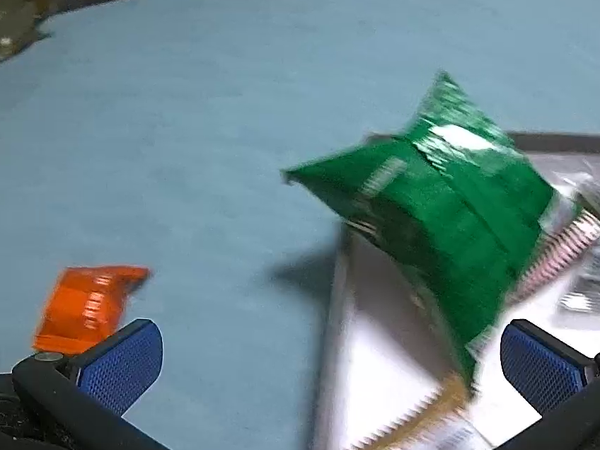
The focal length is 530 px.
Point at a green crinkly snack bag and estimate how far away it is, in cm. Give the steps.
Position in the image: (429, 209)
Edges: (396, 261), (519, 150)
Size in pixels = √((519 - 396)² + (261 - 150)²) = 166 px
True size ≈ 7.2 cm
Depth = focal length × true size / size in pixels = 530 × 7.2 / 166 = 23.0 cm
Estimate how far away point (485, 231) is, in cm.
20.9
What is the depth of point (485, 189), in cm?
21.1
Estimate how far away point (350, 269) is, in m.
0.257
